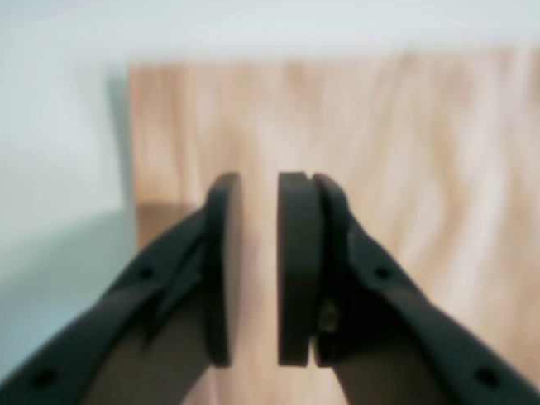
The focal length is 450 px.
**Find the depth of the flat fabric seen at [477, 177]. In mm, please. Number only.**
149

**I want to know how far the spot at pixel [115, 52] is from the flat fabric seen at [477, 177]. In mm, please. Number only.**
129

**Which has more distance from the camera: the spot at pixel [115, 52] or the spot at pixel [50, 235]?**
spot at pixel [115, 52]

**Check whether the distance from the camera to the spot at pixel [487, 302] is below 87 mm. (Y/N)**
N

**Estimate how far from the lens the spot at pixel [533, 154] is. In mm, please. Number only.**
152

**Range to the spot at pixel [464, 30]? In mm, please. Number only.**
163

**Report the depth value at the spot at pixel [63, 35]. In mm, please. Number only.**
159

**Quick one: depth of the spot at pixel [488, 111]? In mm, please. Number only.**
156

